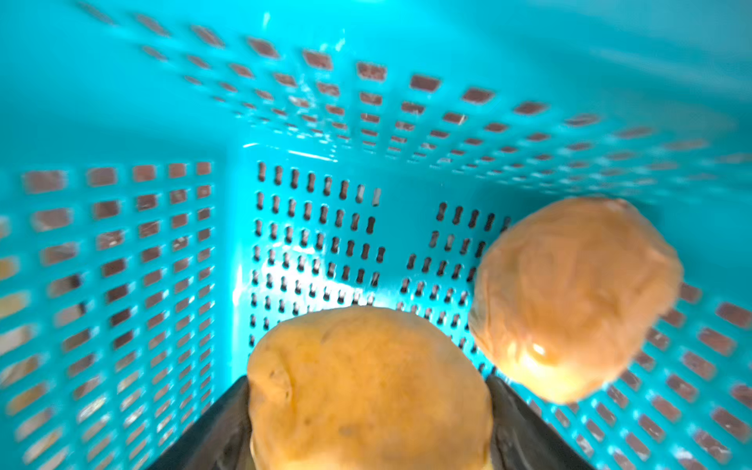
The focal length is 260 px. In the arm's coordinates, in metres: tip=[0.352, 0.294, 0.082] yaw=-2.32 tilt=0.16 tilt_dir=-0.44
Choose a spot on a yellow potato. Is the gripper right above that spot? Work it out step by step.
Yellow potato: pixel (369, 395)
Going straight down, the gripper lands at: (374, 289)
Offset right in the image: about 0.001 m
Offset up in the image: about 0.016 m, after correcting for the viewing angle (in raw pixels, the point is below the landing spot)
Image right, in the arm's axes = (cos(yaw), sin(yaw)) = (cos(-2.32), sin(-2.32)) = (-0.681, -0.732)
Image up, in the arm's axes = (-sin(yaw), cos(yaw)) = (0.732, -0.681)
Move = offset right * image right + offset up * image up = 0.001 * (-0.681, -0.732) + 0.016 * (0.732, -0.681) = (0.011, -0.012) m
Target = tip + move = (0.352, 0.294) + (0.011, -0.012) = (0.363, 0.282) m
Length of the move = sqrt(0.011^2 + (-0.012)^2) = 0.016 m
Lined up (within 0.02 m)? 0.016 < 0.02, so yes
